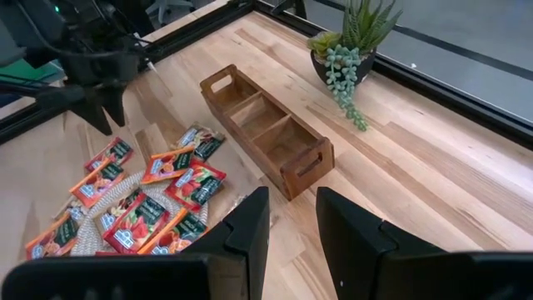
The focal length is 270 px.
(1) For a two-finger grasp, how wide is the red strawberry sachet at (x=191, y=190)?
A. 66 millimeters B. 46 millimeters
Solution: A
(2) Tell me how far into the scene the orange sachet already at (x=169, y=163) sits, measured from the camera.
A. 417 millimeters B. 738 millimeters
Solution: A
(3) Length of the orange sachet already at (x=169, y=163)?
A. 156 millimeters B. 77 millimeters C. 38 millimeters
Solution: B
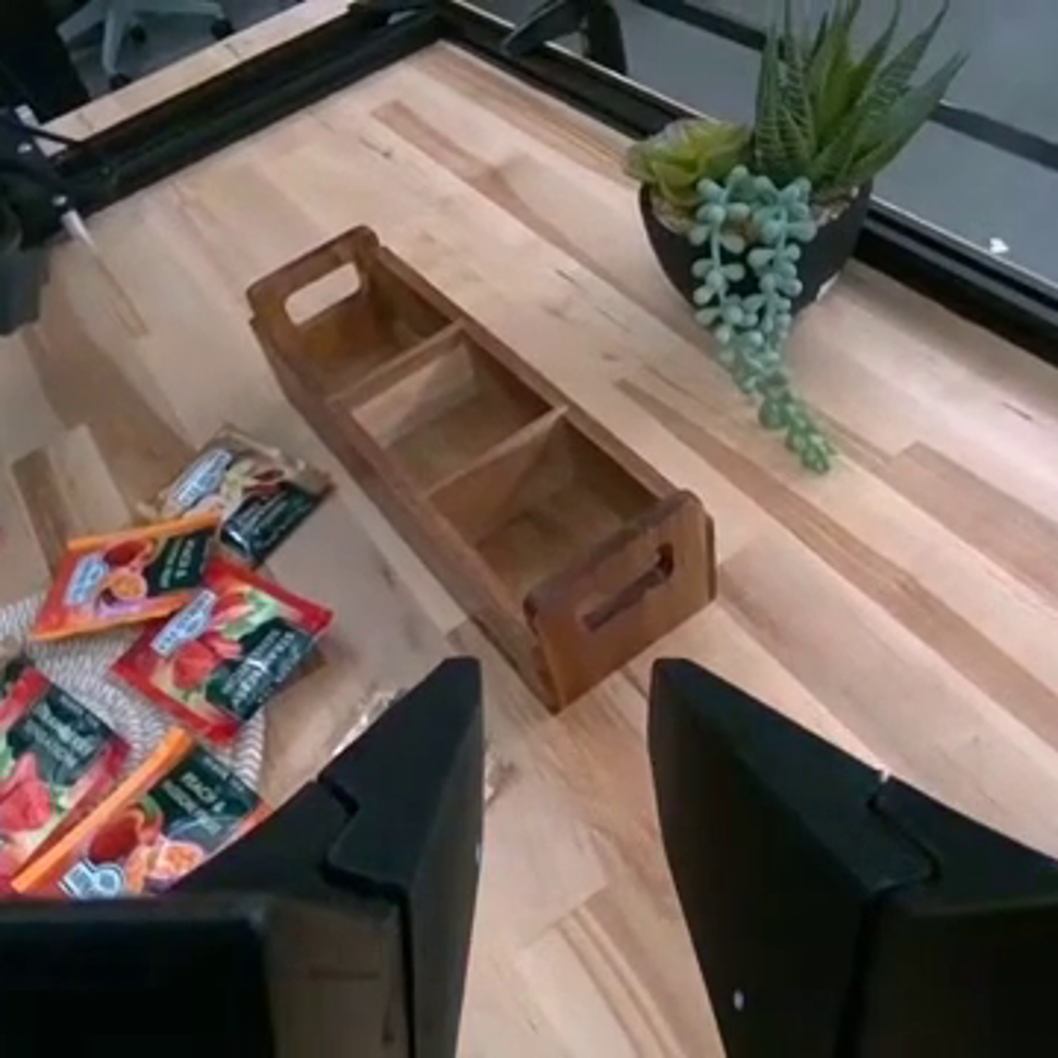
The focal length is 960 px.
(4) Tell me how far into the scene the orange sachet already at (x=130, y=574) sits, measured from the camera.
A. 414 millimeters B. 190 millimeters C. 903 millimeters
Solution: A
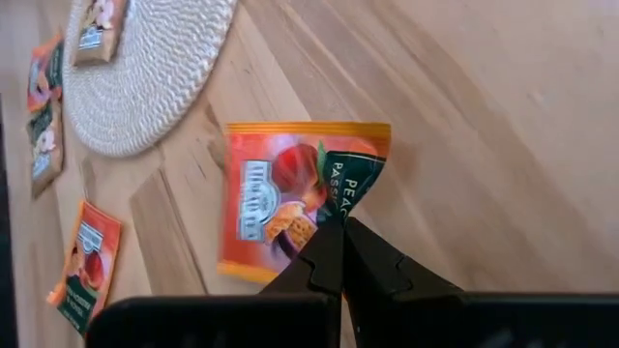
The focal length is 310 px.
(5) Tell me how far into the scene the white label at (x=258, y=191) sits, measured from the camera.
A. 126 millimeters B. 53 millimeters C. 81 millimeters D. 195 millimeters
Solution: A
